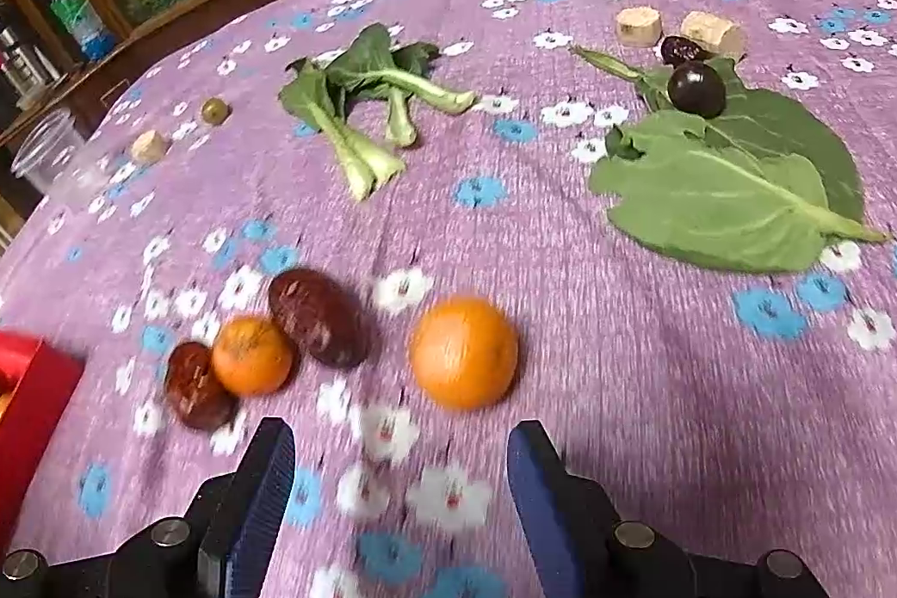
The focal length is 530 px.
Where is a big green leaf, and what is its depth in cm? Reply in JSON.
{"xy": [732, 191], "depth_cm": 17.1}
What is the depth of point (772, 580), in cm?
5.7
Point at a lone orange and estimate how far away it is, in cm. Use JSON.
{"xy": [463, 352], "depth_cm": 15.5}
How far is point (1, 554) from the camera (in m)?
0.207
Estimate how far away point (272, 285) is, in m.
0.209
